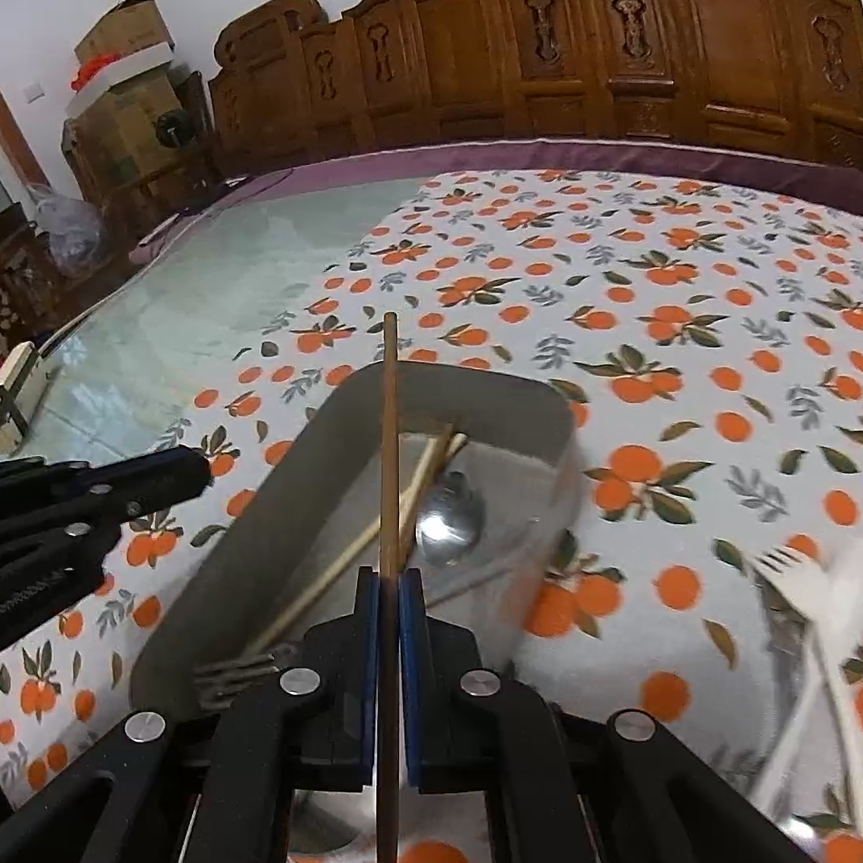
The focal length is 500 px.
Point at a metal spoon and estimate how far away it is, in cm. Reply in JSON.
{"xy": [448, 524], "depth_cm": 22.2}
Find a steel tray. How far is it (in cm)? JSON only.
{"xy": [263, 508], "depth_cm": 22.4}
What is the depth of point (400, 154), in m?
1.154
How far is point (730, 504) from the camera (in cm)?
19.6
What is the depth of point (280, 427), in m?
0.334
